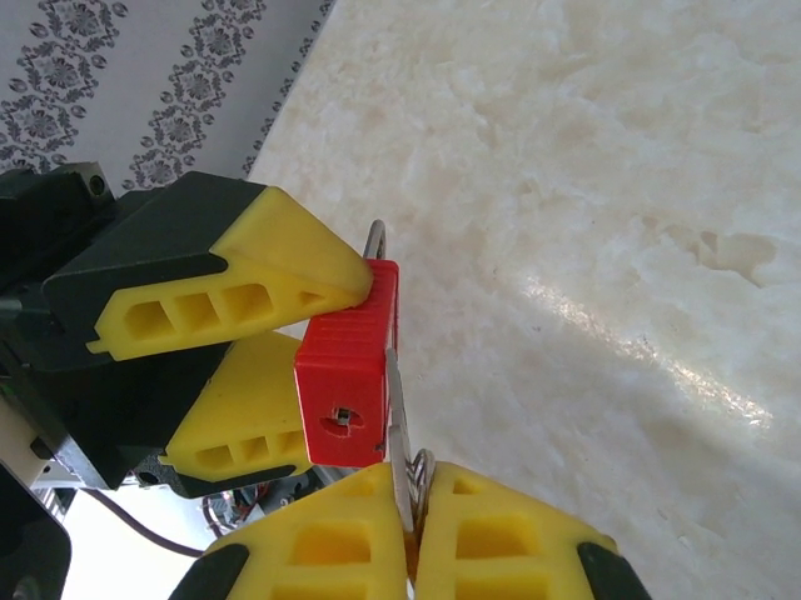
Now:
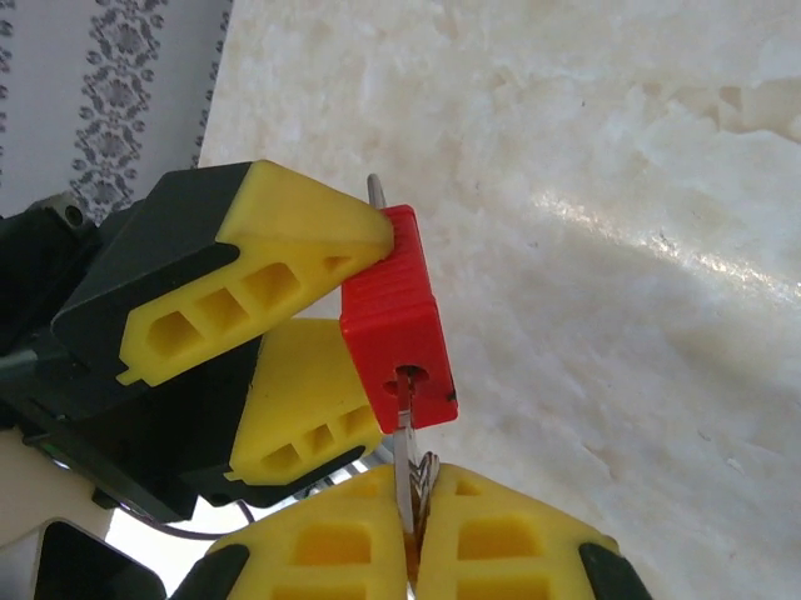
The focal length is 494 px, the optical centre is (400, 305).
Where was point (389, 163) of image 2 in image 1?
[419, 237]
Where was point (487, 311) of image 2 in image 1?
[488, 380]
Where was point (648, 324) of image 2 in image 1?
[626, 411]
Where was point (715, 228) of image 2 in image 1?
[688, 340]
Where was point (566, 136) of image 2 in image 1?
[576, 245]
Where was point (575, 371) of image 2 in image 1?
[558, 443]
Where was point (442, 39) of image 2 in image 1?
[482, 146]
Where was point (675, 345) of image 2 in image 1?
[646, 432]
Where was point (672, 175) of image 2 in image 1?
[658, 292]
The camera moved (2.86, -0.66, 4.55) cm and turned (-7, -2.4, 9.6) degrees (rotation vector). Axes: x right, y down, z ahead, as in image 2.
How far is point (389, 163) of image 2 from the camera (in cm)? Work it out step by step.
Same point in image 1: (419, 237)
Lens distortion: small
With the camera's turn undone = (419, 237) rotated by (7, 2.4, -9.6) degrees = (423, 170)
Disparity in x = 423 - 389 = 34 px
Pixels from centre = 423 - 400 = 23 px
Depth = (focal length * move right - pixels from centre * move ahead) / disparity = (494 * 2.86 - 23 * 4.55) / 34 = (1412.84 - 104.65) / 34 = 1308.19 / 34 = 38.5 cm
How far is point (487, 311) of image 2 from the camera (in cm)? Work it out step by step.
Same point in image 1: (488, 380)
Lens distortion: small
With the camera's turn undone = (488, 380) rotated by (7, 2.4, -9.6) degrees = (515, 302)
Disparity in x = 515 - 487 = 28 px
Pixels from centre = 515 - 400 = 115 px
Depth = (focal length * move right - pixels from centre * move ahead) / disparity = (494 * 2.86 - 115 * 4.55) / 28 = (1412.84 - 523.25) / 28 = 889.59 / 28 = 31.8 cm
